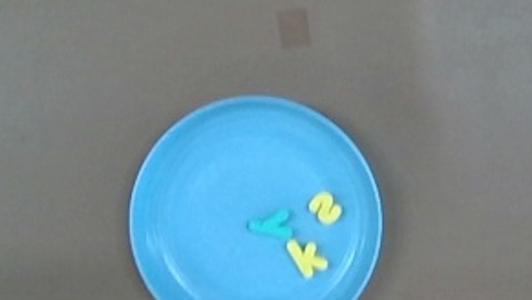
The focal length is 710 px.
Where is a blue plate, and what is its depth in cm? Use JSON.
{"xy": [205, 255], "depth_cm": 57.7}
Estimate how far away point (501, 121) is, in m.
0.57
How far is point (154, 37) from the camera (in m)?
0.56
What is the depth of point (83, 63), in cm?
56.7
